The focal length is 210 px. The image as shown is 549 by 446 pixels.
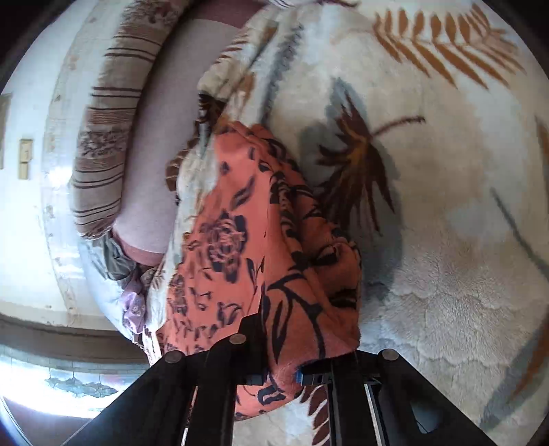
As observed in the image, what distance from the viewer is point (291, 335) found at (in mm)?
74

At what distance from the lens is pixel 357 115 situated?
0.121m

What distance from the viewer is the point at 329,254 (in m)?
0.101

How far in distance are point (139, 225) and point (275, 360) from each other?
55.8 cm

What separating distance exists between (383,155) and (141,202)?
0.527 m

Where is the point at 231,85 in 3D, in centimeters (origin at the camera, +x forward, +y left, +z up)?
(29.0, 8.3, 27.5)

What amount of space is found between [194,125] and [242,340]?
389 mm

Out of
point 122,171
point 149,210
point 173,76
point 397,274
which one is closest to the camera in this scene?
point 397,274

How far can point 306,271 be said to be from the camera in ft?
0.291

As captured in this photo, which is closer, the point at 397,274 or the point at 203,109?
the point at 397,274

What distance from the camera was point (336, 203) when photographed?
0.140m

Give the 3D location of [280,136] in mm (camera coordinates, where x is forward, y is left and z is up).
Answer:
(188, -2, 103)

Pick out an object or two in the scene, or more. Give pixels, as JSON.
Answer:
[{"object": "pale wall", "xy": [31, 213]}]

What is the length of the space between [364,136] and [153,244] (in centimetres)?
57.9

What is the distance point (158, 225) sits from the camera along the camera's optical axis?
0.492 metres

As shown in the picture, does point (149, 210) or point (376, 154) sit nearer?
point (376, 154)

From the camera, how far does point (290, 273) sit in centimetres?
8.8

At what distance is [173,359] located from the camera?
68mm
